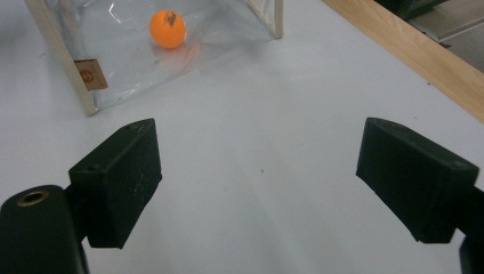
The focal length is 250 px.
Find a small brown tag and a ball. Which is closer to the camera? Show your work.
Small brown tag: at (90, 74), depth ≈ 21.7 cm
Ball: at (168, 29), depth ≈ 27.7 cm
Comparison: 21.7 < 27.7
Closer to the camera: small brown tag
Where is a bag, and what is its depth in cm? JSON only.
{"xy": [56, 51], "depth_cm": 19.1}
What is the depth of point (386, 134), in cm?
8.7
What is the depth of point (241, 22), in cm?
32.4
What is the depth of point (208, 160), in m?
0.220
